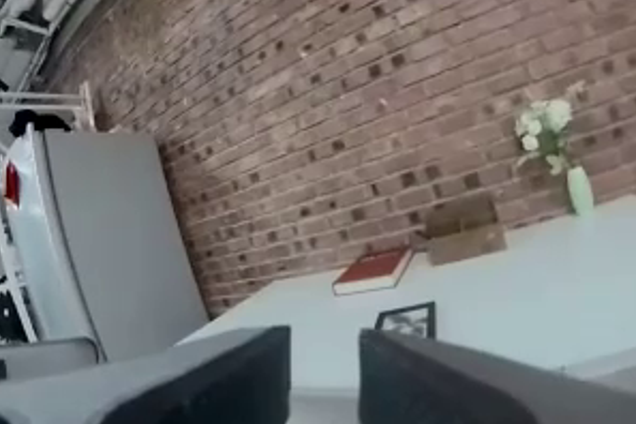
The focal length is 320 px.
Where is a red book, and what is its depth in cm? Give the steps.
Pixel: (380, 268)
Endpoints: (339, 277), (405, 266)
Size in the image = sqrt((405 - 339)^2 + (277 - 266)^2) = 67 px
Real size: about 17.7 cm
Depth = focal length * real size / size in the image = 320 * 17.7 / 67 = 84.5 cm
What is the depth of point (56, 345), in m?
0.153
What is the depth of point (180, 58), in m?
1.291
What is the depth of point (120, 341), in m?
0.938
